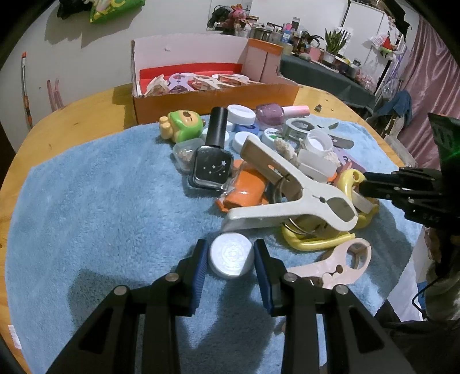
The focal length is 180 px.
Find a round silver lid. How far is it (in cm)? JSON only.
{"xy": [231, 255], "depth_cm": 11.0}
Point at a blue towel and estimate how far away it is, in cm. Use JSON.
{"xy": [100, 201], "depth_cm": 13.1}
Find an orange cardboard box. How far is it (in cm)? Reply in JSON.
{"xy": [218, 98], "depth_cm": 20.5}
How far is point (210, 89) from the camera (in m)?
0.247
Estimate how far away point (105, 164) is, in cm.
15.4
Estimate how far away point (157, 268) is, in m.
0.112
